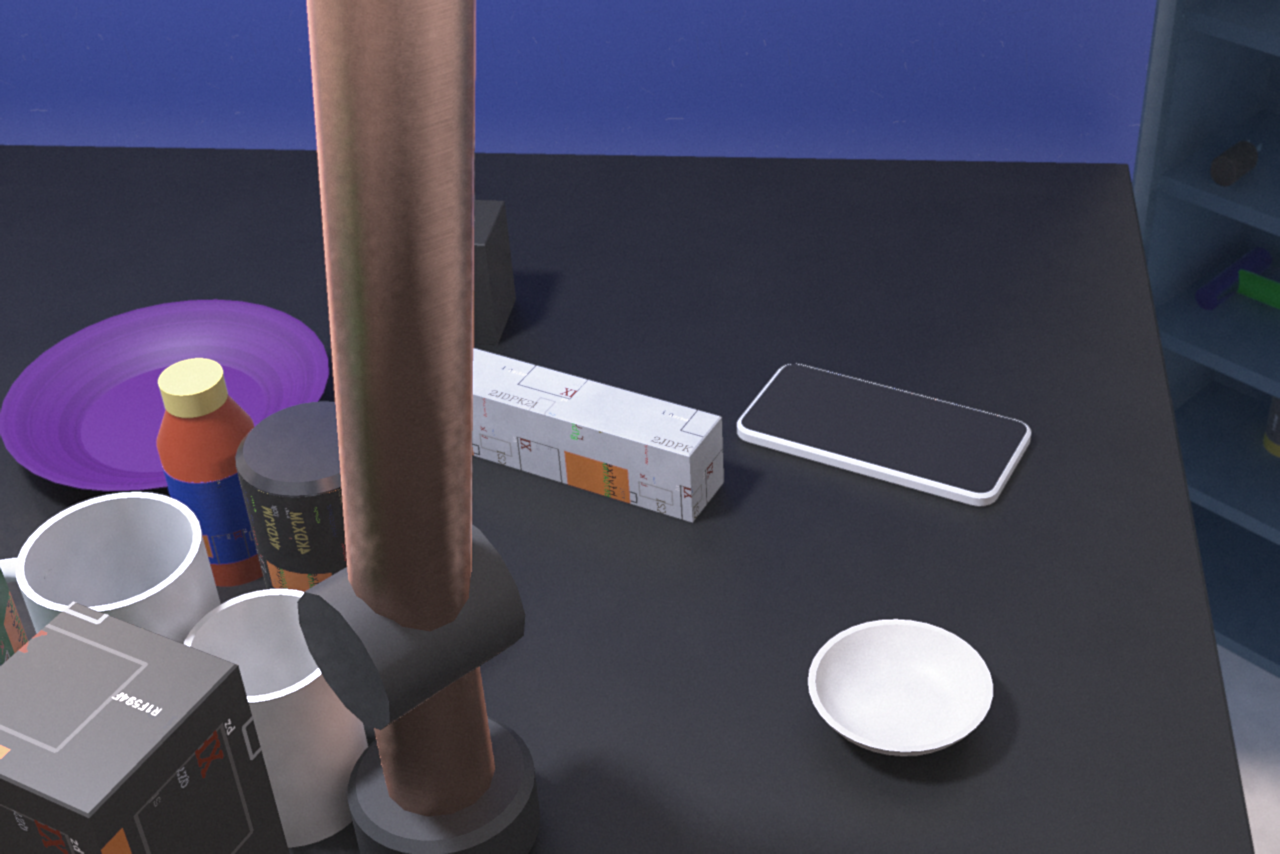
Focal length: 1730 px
Quick one: depth of the phone at x=886, y=433 (millimetres)?
~925 mm

Find the distance between the bowl at x=900, y=687 and the camera. Use millimetres.
~781 mm

which of the spot at pixel x=309, y=707 and the spot at pixel x=213, y=396 does the camera see from farther away
The spot at pixel x=213, y=396

For this image, determine the depth of the spot at pixel x=674, y=449. Use millimetres.
~864 mm

Estimate the distance from the camera to the bottle at x=208, y=464. Use millimetres.
~821 mm

